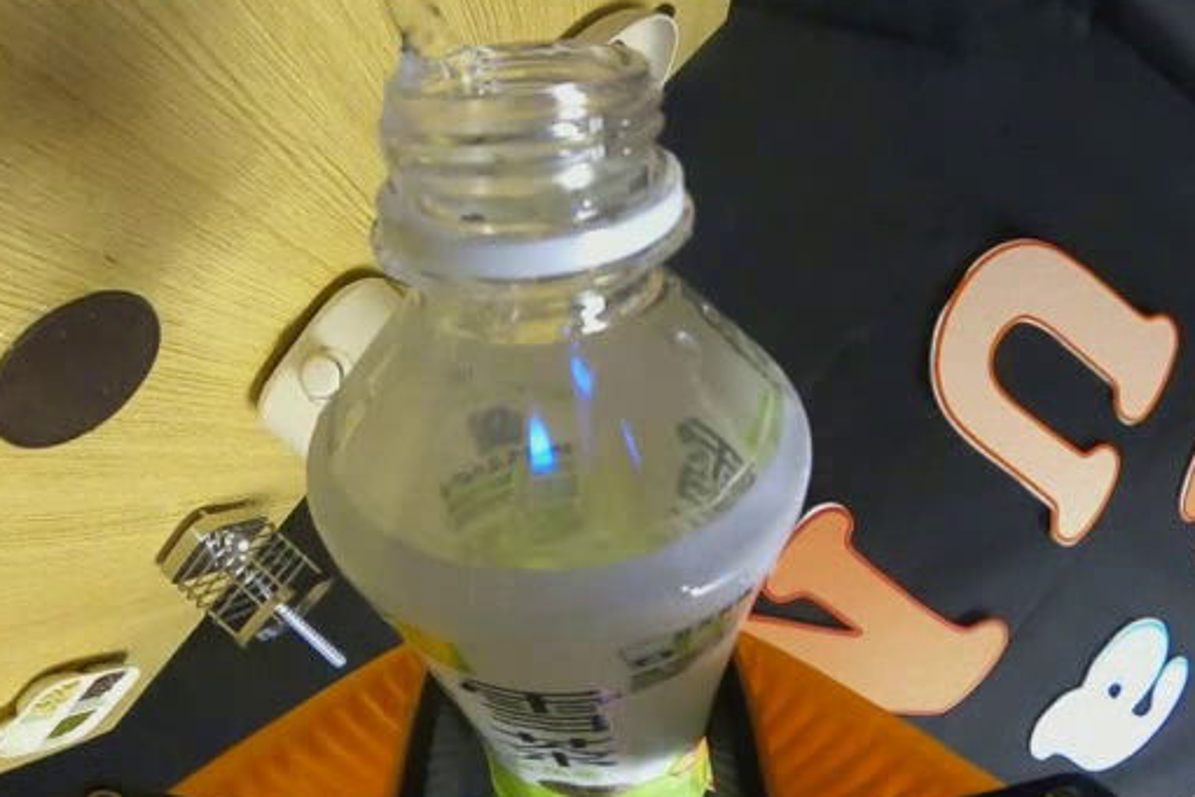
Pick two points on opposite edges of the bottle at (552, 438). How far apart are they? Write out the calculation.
Actual size ≈ 5.5 cm
Edges: (338, 390), (803, 496)
Size in the image = √((803 - 338)² + (496 - 390)²) = 477 px
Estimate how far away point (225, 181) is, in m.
0.301
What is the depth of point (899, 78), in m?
0.803
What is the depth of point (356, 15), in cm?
29.6
